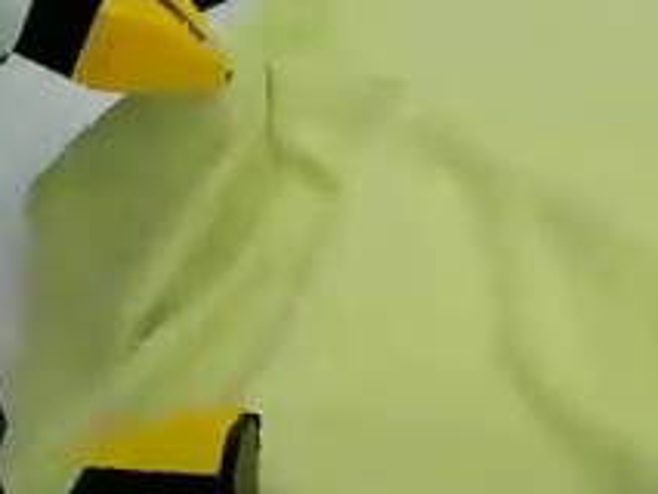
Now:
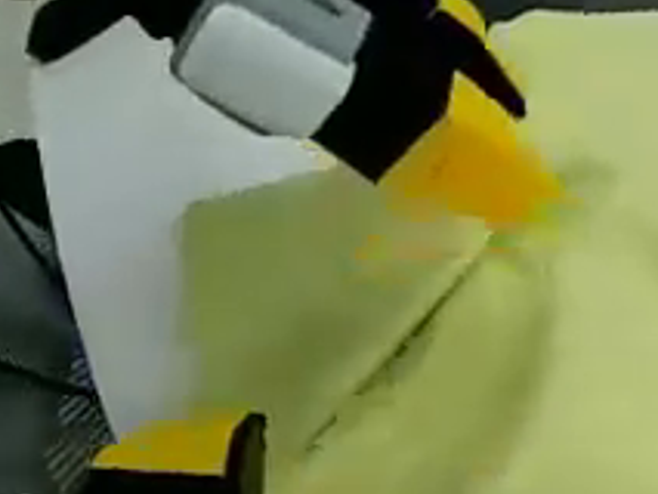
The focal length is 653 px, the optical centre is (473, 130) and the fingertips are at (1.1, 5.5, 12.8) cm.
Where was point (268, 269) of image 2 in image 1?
[99, 215]
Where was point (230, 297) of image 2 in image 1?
[67, 244]
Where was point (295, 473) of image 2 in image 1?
[116, 372]
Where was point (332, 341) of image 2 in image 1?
[146, 262]
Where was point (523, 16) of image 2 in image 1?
out of view
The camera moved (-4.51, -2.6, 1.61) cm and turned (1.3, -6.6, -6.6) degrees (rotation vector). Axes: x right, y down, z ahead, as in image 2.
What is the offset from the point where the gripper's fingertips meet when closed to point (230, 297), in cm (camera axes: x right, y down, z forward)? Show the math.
Match in image 1: (67, 244)
Lens distortion: noticeable, but triangulation still works here
Without the rotation = (67, 244) rotated by (-1.3, 6.6, 6.6) degrees = (153, 211)
Shift in y = 211 - 297 = -86 px
Pixels from centre = 211 - 130 = 81 px
Depth = (focal length * move down - pixels from centre * move ahead) / shift = (653 * (-2.6) - 81 * 1.61) / (-86) = (-1697.8 - 130.41) / (-86) = -1828.21 / (-86) = 21.3 cm
Right of the camera ≈ -8.6 cm
Down from the camera ≈ 5.9 cm
From the fingertips = (right, down, depth) - fingertips = (-8.6, 5.9, 21.3) - (1.1, 5.5, 12.8) = (-9.7, 0.4, 8.5) cm
Is that point where the fingertips would close? no
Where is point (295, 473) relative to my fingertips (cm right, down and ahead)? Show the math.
Match in image 1: (116, 372)
Lens distortion: noticeable, but triangulation still works here
Without the rotation = (116, 372) rotated by (-1.3, 6.6, 6.6) degrees = (181, 338)
Shift in y = 338 - 473 = -135 px
Pixels from centre = 338 - 130 = 208 px
Depth = (focal length * move down - pixels from centre * move ahead) / shift = (653 * (-2.6) - 208 * 1.61) / (-135) = (-1697.8 - 334.88) / (-135) = -2032.68 / (-135) = 15.1 cm
Right of the camera ≈ -4.7 cm
Down from the camera ≈ 9.1 cm
From the fingertips = (right, down, depth) - fingertips = (-4.7, 9.1, 15.1) - (1.1, 5.5, 12.8) = (-5.8, 3.6, 2.3) cm
Is that point where the fingertips would close? no
